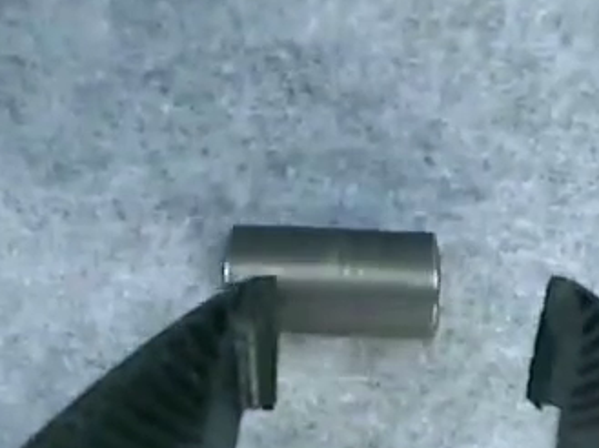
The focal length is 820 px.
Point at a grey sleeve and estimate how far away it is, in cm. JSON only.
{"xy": [334, 281], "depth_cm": 13.3}
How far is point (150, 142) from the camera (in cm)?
13.8
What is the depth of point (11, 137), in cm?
13.8
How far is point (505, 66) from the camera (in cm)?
13.3
